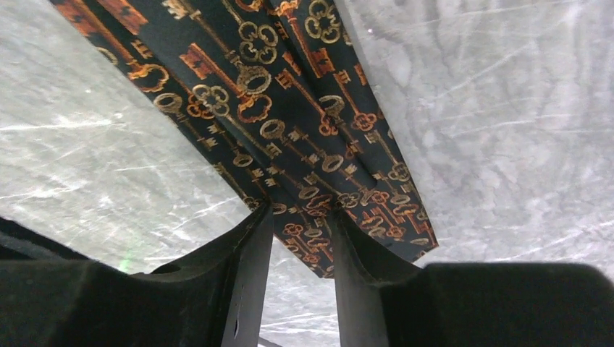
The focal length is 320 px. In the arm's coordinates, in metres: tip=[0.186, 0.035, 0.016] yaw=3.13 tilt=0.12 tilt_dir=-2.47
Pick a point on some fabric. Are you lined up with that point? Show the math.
Fabric: pixel (244, 65)
Where the gripper would land: (300, 205)
Gap right in the image: about -0.016 m
Gap up in the image: about 0.073 m
Image right, in the arm's axes = (cos(yaw), sin(yaw)) = (cos(3.13), sin(3.13)) = (-1.000, 0.012)
Image up, in the arm's axes = (-sin(yaw), cos(yaw)) = (-0.012, -1.000)
Move = gap right * image right + gap up * image up = -0.016 * (-1.000, 0.012) + 0.073 * (-0.012, -1.000) = (0.015, -0.073) m
Goal = tip + move = (0.186, 0.035) + (0.015, -0.073) = (0.201, -0.038) m
Length of the move = sqrt(0.015^2 + (-0.073)^2) = 0.075 m
Lined up (within 0.02 m)? 0.075 >= 0.02, so no
